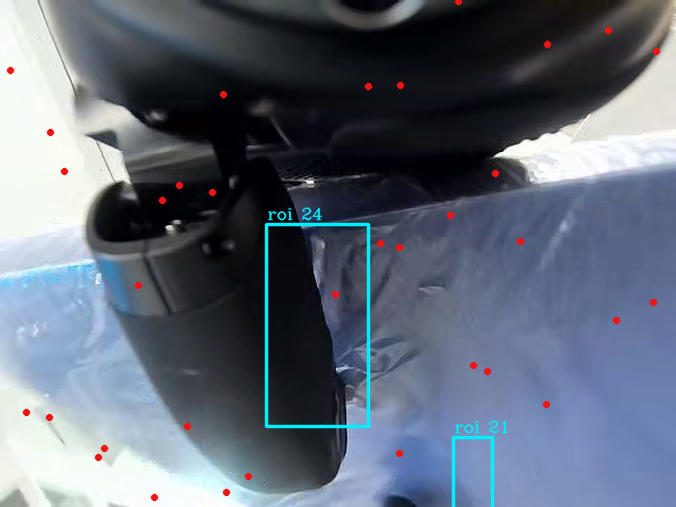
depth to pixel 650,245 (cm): 10.5
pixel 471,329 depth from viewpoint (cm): 11.7
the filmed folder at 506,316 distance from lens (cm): 11.2
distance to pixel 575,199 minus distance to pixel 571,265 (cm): -2.5
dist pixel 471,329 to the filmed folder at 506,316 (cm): 1.3
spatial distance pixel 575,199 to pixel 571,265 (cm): 3.5
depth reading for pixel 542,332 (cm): 11.6
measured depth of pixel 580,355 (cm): 12.1
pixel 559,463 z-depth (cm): 14.4
